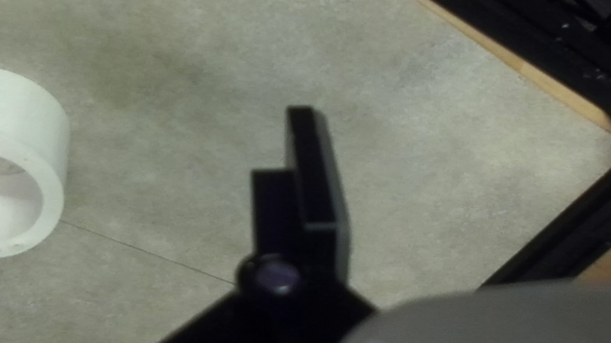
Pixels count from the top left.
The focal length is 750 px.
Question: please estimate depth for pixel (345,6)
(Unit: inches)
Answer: 11.0 in.

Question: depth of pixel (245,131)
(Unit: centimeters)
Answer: 30.8 cm.

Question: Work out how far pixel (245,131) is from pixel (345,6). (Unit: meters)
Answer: 0.067 m.

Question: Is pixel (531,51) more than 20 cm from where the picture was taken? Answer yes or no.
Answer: Yes.

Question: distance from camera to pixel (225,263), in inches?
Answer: 14.0 in.

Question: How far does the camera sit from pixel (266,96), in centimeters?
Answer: 29.9 cm.

